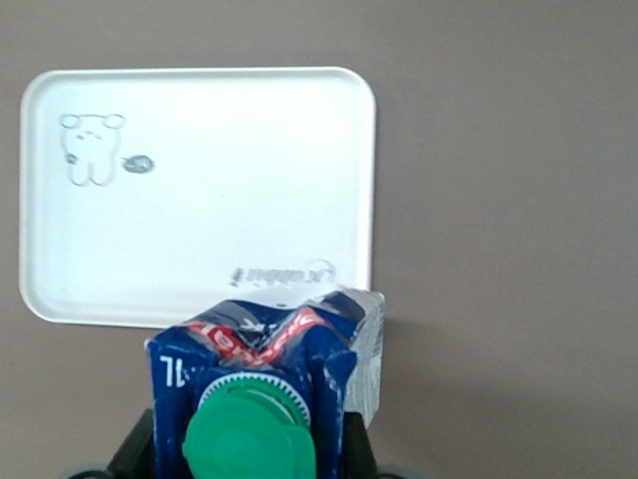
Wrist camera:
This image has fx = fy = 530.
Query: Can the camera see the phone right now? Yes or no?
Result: no
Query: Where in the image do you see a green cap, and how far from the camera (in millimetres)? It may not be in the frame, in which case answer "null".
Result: (248, 444), 119 millimeters
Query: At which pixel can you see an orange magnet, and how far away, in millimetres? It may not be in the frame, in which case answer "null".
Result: null
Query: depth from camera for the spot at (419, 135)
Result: about 443 millimeters
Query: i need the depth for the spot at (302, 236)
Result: about 449 millimeters
